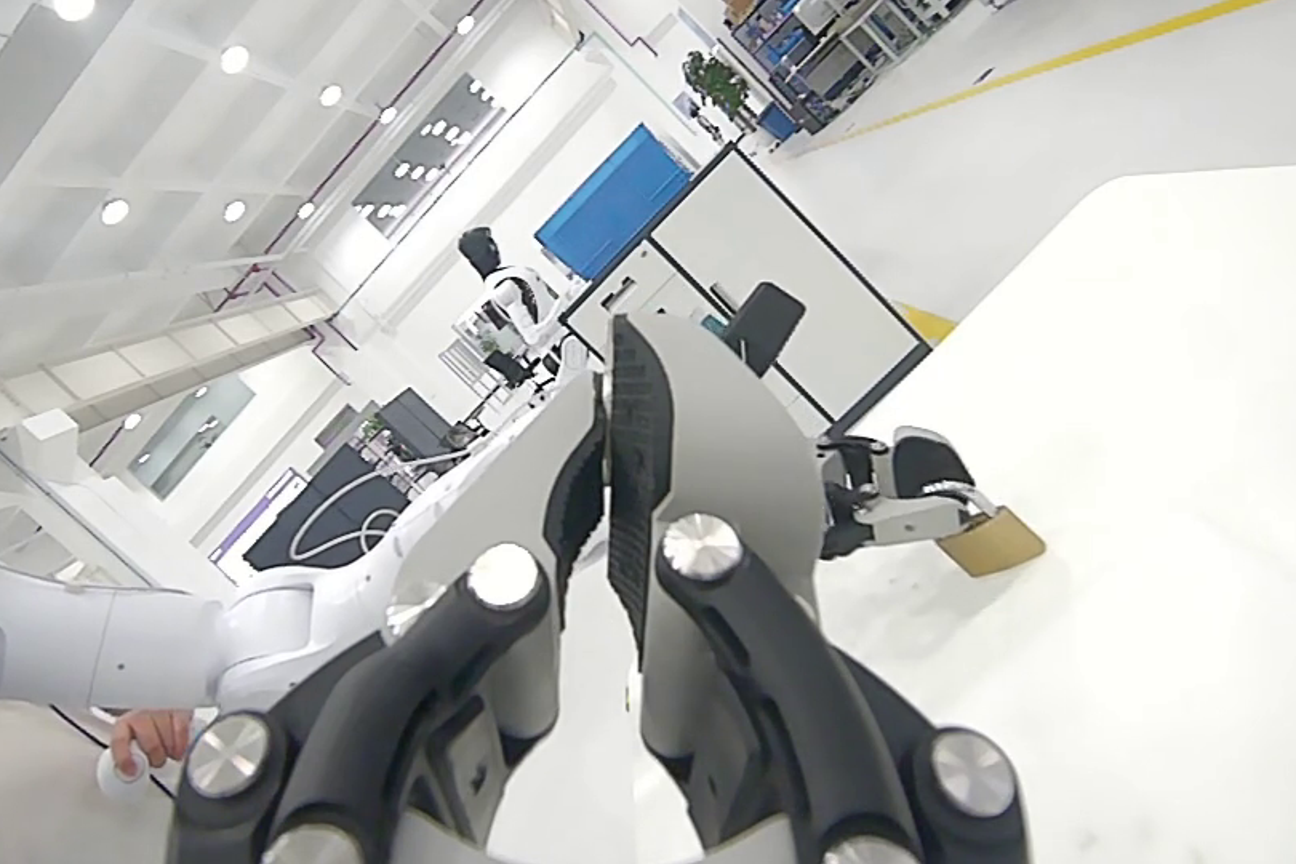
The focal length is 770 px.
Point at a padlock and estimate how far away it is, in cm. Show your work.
Pixel: (992, 543)
Endpoints: (957, 565), (1030, 527)
Size in pixels = √((1030 − 957)² + (565 − 527)²) = 82 px
True size ≈ 4.0 cm
Depth = focal length × true size / size in pixels = 770 × 4.0 / 82 = 37.6 cm
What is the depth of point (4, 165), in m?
3.512
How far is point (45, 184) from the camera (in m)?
3.970
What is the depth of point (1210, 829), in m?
0.229
